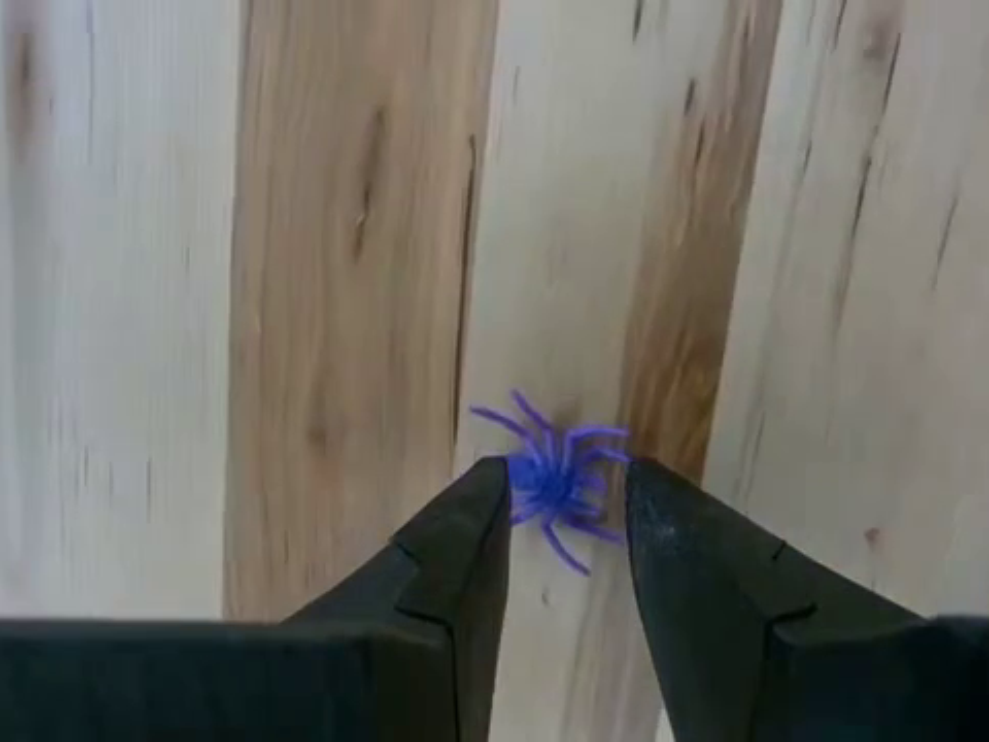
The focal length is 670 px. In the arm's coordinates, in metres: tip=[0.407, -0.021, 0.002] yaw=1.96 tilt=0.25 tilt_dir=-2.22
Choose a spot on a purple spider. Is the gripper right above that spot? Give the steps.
Purple spider: at (553, 481)
Going straight down, the gripper lands at: (577, 478)
Error right in the picture ≈ -0.004 m
Error up in the picture ≈ -0.002 m
Picture right, in the arm's axes = (cos(yaw), sin(yaw)) = (cos(1.96), sin(1.96)) = (-0.379, 0.925)
Picture up, in the arm's axes = (-sin(yaw), cos(yaw)) = (-0.925, -0.379)
Move = error right × picture right + error up × picture up = -0.004 × (-0.379, 0.925) + (-0.002) × (-0.925, -0.379) = (0.003, -0.003) m
Goal = tip + move = (0.407, -0.021) + (0.003, -0.003) = (0.410, -0.024) m
Length of the move = √(0.003² + (-0.003)²) = 0.004 m
Lined up (within 0.02 m)? 0.004 < 0.02, so yes
